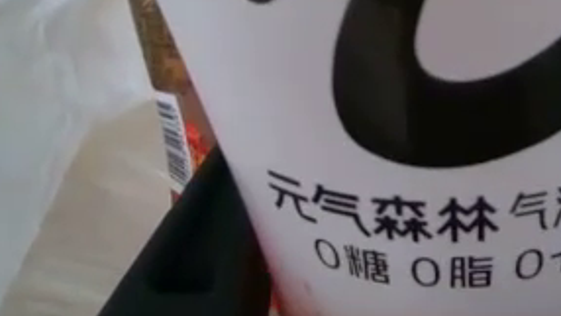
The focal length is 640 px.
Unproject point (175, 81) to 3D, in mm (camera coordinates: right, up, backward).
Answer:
(-25, 19, -166)

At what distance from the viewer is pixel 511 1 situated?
51 millimetres

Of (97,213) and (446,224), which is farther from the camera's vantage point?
(97,213)

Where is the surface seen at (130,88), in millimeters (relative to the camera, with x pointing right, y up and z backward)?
(-51, 24, -240)

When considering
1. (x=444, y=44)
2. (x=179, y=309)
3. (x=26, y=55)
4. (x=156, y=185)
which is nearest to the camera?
(x=444, y=44)

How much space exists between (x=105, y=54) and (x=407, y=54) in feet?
0.595

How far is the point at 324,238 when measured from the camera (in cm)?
7.4

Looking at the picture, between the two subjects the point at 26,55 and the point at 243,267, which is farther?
the point at 26,55

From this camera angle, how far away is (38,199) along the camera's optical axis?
0.217 metres

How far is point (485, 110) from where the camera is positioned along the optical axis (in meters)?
0.057

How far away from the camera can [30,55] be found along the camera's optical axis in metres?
0.199

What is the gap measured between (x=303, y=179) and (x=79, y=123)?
17.9 centimetres

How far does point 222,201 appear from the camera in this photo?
100 mm

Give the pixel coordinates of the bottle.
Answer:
(463, 65)

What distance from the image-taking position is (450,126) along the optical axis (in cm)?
5.9

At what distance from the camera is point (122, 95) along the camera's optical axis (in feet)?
0.790
